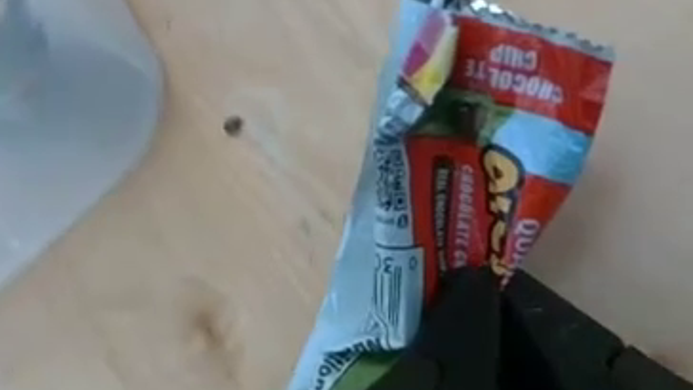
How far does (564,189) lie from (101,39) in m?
0.146

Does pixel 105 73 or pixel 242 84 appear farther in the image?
pixel 105 73

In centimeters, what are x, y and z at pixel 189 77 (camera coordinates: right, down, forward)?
(-4.1, -3.1, 17.2)

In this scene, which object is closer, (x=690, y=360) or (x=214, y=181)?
(x=690, y=360)

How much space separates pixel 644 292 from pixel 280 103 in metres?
0.094

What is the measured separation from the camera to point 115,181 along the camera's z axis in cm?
17.3

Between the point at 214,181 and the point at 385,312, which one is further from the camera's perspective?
the point at 214,181

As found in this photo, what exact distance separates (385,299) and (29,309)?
0.116 meters

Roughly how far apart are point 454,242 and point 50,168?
132mm

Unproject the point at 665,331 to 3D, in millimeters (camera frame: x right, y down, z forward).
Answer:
(56, 24, 102)

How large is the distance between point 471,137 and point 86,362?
11.5 centimetres

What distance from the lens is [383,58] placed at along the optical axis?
0.471ft

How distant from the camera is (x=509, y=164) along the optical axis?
9.6cm

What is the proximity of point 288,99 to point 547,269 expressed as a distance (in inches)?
2.96

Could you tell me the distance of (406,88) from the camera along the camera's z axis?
99mm

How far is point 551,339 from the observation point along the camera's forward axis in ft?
0.243

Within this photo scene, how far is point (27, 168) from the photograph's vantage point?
191mm

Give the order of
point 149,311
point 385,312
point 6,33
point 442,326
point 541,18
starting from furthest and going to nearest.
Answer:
1. point 6,33
2. point 149,311
3. point 541,18
4. point 385,312
5. point 442,326

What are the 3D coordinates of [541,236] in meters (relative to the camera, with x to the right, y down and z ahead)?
(0.038, 0.008, 0.116)

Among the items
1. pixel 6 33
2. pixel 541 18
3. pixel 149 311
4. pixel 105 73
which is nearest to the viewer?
pixel 541 18

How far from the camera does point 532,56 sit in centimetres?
9.3

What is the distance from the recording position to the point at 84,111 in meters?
0.186

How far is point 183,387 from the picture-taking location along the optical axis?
5.76 inches
